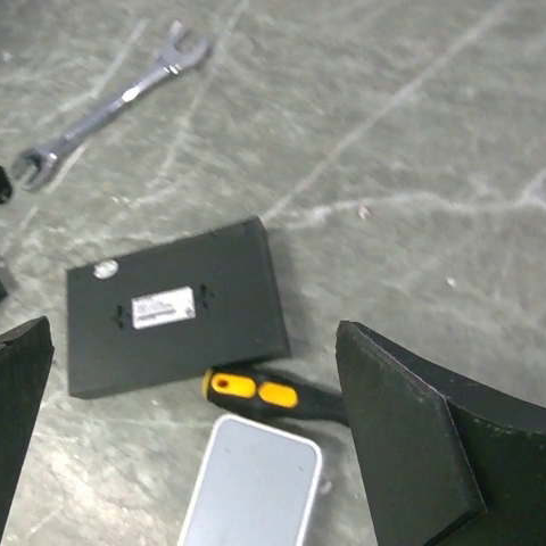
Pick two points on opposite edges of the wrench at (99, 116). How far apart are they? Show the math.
Physical span ≈ 19.3 cm
Endpoints: (23, 181), (178, 50)
Span in the image = sqrt((178 - 23)^2 + (181 - 50)^2) = 203 px
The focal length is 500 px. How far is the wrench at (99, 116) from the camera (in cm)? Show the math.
Depth = focal length * physical span / span in the image = 500 * 19.3 / 203 = 47.5 cm
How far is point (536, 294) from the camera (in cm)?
30.3
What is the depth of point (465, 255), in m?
0.324
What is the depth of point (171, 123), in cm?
44.2
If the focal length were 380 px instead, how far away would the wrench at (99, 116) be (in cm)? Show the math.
Depth = focal length * physical span / span in the image = 380 * 19.3 / 203 = 36.1 cm
